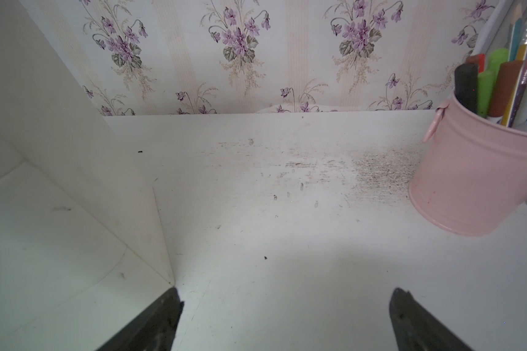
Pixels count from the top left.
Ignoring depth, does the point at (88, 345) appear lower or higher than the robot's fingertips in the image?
lower
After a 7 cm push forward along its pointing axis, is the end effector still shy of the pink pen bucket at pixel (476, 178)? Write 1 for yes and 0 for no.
1
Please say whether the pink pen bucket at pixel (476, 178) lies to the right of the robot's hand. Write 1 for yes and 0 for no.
1
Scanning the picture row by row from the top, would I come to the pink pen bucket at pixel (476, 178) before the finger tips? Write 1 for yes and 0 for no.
1
